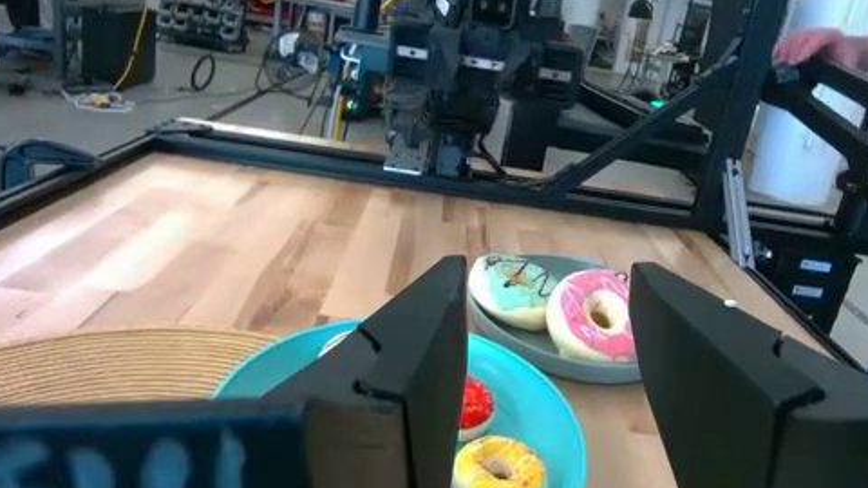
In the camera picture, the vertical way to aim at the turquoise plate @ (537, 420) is down.
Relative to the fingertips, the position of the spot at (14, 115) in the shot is higher.
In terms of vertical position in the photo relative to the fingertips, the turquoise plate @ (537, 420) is further down.
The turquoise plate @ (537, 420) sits 31.0 centimetres from the camera.
